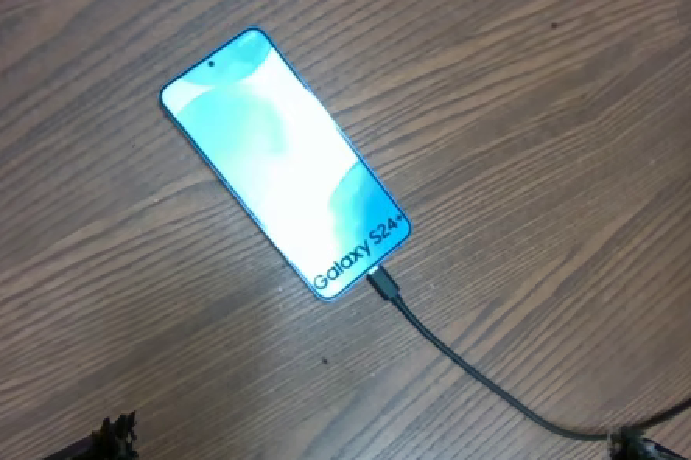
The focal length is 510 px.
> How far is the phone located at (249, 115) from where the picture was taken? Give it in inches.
Approx. 11.8 inches
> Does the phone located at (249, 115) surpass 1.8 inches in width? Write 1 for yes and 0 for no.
1
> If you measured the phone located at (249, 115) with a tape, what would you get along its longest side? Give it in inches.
Approx. 6.2 inches
